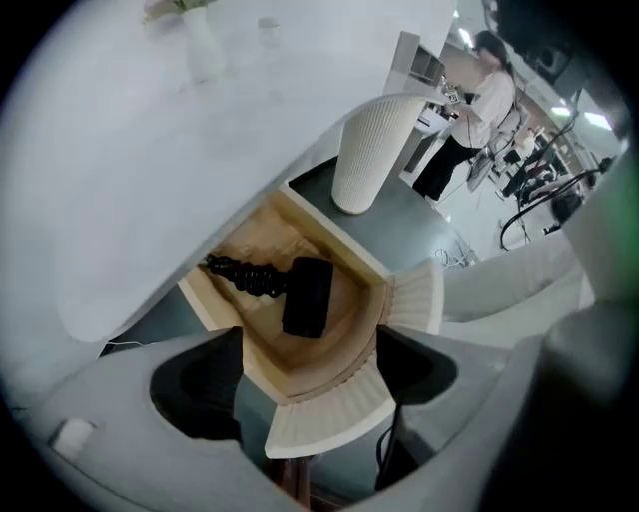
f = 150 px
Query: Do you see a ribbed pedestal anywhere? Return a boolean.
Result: True
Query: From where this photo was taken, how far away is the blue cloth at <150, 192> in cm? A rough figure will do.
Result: I don't see a blue cloth.
